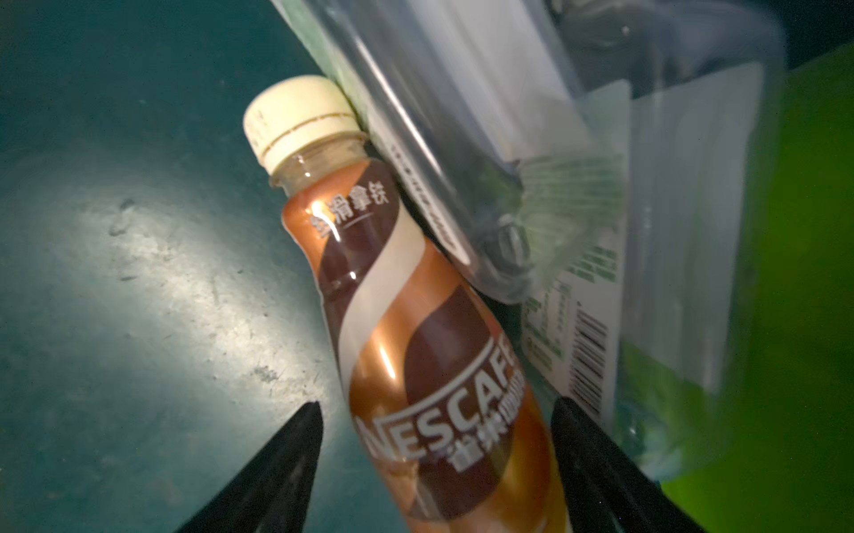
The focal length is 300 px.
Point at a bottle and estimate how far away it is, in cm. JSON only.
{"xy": [452, 430], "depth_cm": 7.3}
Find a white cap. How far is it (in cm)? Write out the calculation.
Pixel: (300, 112)
Edges: (248, 140), (343, 95)
Size in pixels = sqrt((343 - 248)**2 + (140 - 95)**2) = 105 px
Physical size ~ 2.9 cm
Depth = focal length * physical size / size in pixels = 300 * 2.9 / 105 = 8.3 cm
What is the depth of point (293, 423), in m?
0.08
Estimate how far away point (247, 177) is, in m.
0.11
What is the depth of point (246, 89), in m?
0.11
